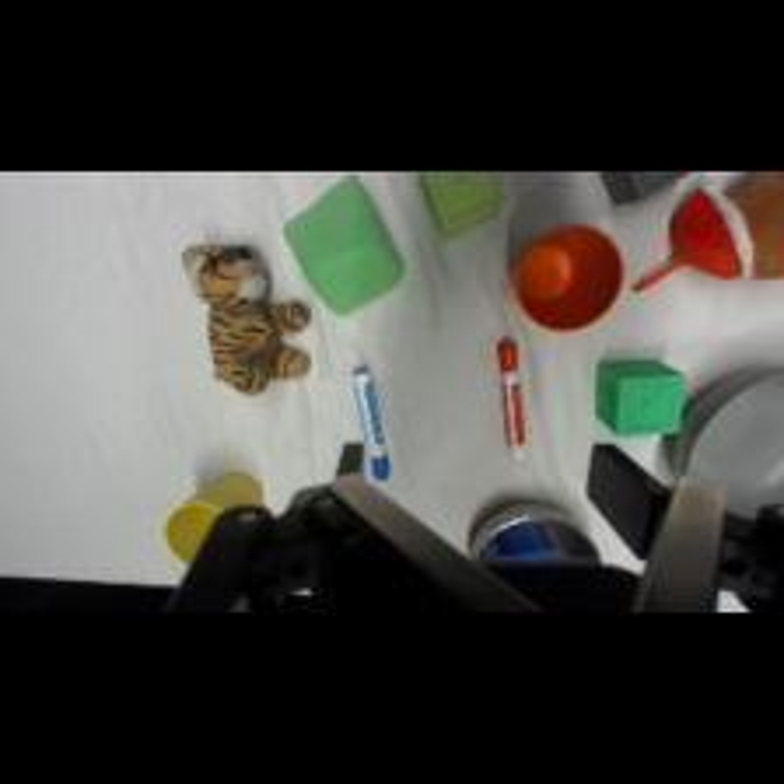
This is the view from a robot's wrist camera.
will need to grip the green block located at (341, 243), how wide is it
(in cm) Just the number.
8

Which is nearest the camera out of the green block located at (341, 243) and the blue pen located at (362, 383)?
green block

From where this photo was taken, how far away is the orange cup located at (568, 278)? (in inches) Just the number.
15

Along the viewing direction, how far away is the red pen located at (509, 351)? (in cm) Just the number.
41

